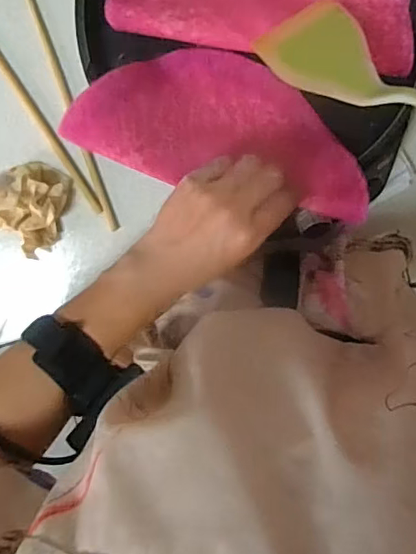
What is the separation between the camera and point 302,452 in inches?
9.51

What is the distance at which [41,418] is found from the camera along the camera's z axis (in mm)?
373

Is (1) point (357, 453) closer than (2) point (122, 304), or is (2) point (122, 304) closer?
(1) point (357, 453)

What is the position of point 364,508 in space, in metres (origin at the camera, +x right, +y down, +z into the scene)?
(0.059, 0.087, 0.208)

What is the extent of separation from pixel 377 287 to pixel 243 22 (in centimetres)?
24.8

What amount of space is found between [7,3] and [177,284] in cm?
31.6

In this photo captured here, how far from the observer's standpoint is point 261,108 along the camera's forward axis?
1.502 ft

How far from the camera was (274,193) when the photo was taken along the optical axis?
0.373 m

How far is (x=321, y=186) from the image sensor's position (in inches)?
16.49

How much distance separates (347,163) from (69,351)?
0.841 ft

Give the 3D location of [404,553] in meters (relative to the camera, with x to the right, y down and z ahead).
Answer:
(0.069, 0.097, 0.196)

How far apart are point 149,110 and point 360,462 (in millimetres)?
326

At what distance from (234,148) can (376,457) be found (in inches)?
11.87

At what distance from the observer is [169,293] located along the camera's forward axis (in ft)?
1.271

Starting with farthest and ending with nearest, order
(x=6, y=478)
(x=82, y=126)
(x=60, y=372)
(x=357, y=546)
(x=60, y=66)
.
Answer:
(x=60, y=66) > (x=82, y=126) > (x=60, y=372) > (x=6, y=478) > (x=357, y=546)

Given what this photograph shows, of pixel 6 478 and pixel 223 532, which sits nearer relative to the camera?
pixel 223 532

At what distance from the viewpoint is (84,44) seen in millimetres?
432

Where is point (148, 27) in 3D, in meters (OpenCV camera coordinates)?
(-0.049, -0.205, 0.430)

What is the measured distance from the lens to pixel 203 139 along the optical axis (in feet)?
1.491

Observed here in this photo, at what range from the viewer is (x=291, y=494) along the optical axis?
0.225 m

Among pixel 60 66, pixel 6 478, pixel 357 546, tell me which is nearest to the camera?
pixel 357 546

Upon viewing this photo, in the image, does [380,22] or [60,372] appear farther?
[380,22]

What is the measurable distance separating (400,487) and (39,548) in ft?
0.516
